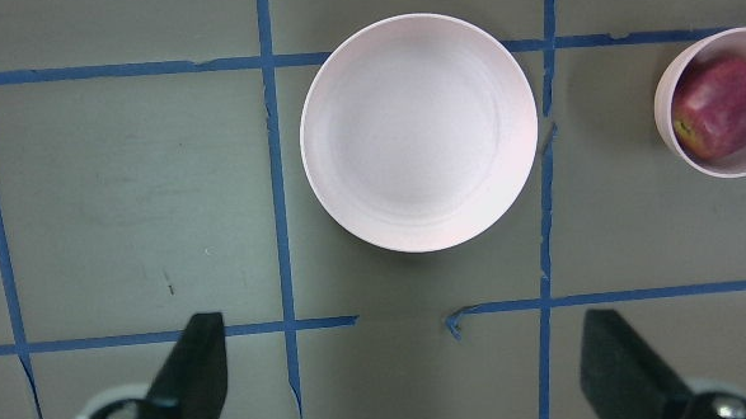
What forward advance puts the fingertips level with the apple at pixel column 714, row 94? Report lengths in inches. Roughly 12.9in
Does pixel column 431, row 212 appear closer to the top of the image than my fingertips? Yes
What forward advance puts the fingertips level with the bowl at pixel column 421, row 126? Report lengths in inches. Roughly 14.3in
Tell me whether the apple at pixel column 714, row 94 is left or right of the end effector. Right
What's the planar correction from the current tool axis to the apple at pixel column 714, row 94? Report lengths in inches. Right 10.3in, up 1.7in
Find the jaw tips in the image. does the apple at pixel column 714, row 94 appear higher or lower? Higher
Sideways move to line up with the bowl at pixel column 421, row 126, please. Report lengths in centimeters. Right 3.3cm
